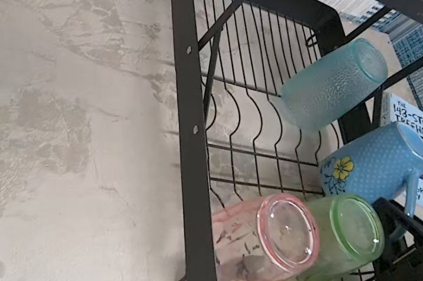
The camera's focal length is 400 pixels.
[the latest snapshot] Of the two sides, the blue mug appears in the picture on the right.
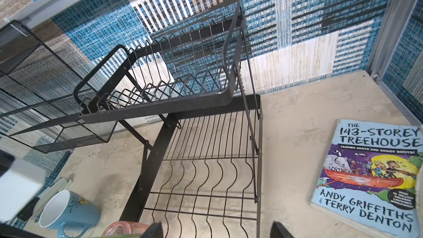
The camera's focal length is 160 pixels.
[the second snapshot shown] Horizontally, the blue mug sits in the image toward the left.
